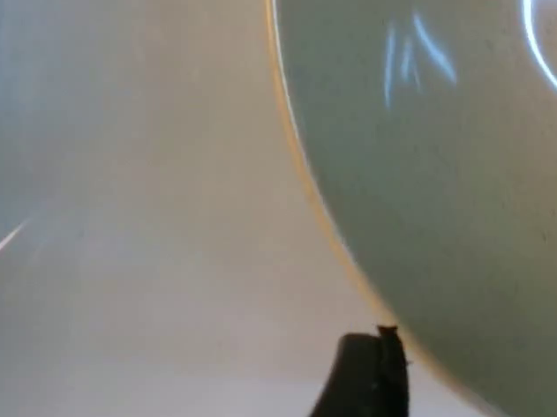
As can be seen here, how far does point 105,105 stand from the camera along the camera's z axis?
0.747 ft

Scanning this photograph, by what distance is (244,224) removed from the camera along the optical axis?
9.29 inches

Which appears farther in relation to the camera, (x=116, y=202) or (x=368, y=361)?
(x=116, y=202)

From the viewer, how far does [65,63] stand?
0.23 m

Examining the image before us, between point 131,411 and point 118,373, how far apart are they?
0.01 meters

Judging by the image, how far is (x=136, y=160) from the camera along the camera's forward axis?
231 mm

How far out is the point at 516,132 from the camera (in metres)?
0.19

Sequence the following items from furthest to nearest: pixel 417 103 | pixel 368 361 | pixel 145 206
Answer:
1. pixel 145 206
2. pixel 417 103
3. pixel 368 361

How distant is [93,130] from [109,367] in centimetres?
7.0

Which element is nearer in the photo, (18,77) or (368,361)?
(368,361)

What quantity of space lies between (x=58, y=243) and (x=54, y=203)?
0.01 m

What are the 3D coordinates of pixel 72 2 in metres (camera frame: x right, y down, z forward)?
(-0.056, -0.057, 0.222)

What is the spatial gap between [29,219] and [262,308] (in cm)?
7.1

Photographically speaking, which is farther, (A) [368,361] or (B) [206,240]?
(B) [206,240]

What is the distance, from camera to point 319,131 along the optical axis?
15.1 centimetres

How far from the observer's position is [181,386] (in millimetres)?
243

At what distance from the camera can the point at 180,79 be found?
22.8 cm

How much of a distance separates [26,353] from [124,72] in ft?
0.28

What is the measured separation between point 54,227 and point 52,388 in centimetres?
4.8

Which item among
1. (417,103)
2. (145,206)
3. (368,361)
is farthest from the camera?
(145,206)

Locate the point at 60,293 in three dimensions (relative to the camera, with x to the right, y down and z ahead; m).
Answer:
(-0.062, 0.024, 0.235)

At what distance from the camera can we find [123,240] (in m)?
0.23

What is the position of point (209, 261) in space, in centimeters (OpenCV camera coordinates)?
(-2.0, 1.6, 23.7)
